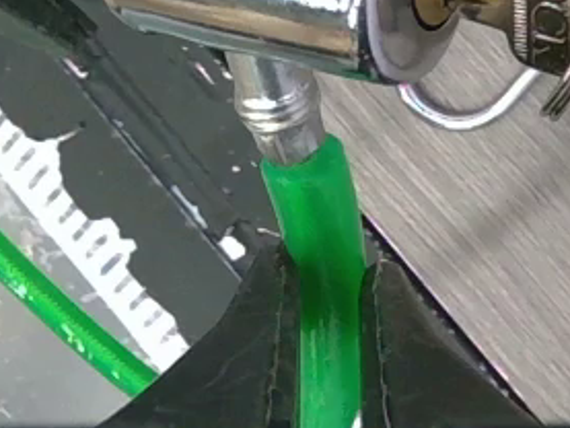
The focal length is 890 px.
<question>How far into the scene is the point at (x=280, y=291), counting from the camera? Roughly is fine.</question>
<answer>Roughly 12cm</answer>
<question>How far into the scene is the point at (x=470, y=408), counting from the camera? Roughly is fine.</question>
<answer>Roughly 8cm</answer>
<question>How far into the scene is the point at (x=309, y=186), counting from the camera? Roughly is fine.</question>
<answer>Roughly 12cm</answer>
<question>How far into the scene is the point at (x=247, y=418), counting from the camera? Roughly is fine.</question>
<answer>Roughly 8cm</answer>
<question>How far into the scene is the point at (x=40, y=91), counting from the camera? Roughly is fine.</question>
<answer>Roughly 43cm</answer>
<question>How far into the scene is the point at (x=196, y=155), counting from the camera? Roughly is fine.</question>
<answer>Roughly 40cm</answer>
